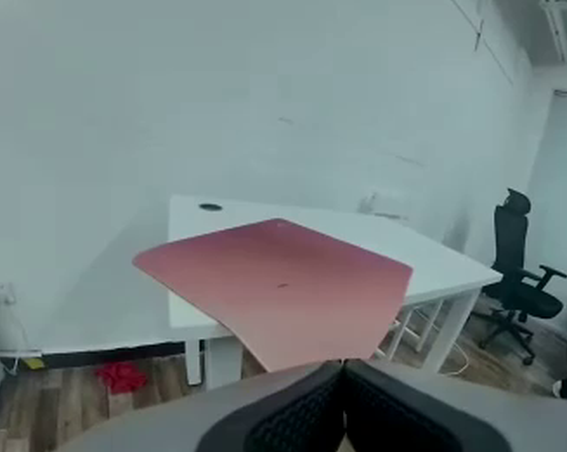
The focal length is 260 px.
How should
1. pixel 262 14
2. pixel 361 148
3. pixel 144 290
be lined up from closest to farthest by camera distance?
pixel 262 14 < pixel 144 290 < pixel 361 148

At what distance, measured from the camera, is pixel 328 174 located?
113.2cm

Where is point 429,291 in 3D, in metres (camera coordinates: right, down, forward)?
(0.289, 0.133, 0.460)

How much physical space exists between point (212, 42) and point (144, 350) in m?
1.184

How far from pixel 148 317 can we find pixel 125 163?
58.8 centimetres

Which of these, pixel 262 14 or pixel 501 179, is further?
pixel 501 179

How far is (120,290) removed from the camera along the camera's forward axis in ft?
2.954

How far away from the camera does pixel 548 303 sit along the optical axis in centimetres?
114.3

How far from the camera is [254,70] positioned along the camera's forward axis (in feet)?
2.787

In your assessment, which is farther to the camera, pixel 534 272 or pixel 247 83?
pixel 534 272

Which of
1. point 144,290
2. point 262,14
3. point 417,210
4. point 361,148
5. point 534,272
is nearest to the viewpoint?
point 262,14

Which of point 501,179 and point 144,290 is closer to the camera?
point 144,290

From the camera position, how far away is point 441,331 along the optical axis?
0.732m

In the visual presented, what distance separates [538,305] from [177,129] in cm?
210.2

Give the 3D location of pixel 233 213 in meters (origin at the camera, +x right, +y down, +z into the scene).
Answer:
(-0.134, -0.032, 0.706)

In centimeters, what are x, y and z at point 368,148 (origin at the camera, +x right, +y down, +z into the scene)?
(39.5, -37.8, 117.6)

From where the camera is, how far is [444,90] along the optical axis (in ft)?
4.155

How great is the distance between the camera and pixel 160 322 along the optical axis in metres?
1.012

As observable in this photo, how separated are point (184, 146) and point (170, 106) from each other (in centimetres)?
13.3

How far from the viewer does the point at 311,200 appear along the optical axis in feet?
3.732

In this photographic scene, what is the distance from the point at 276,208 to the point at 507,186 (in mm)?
2533

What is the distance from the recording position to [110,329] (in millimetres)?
925

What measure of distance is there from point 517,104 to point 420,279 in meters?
2.575
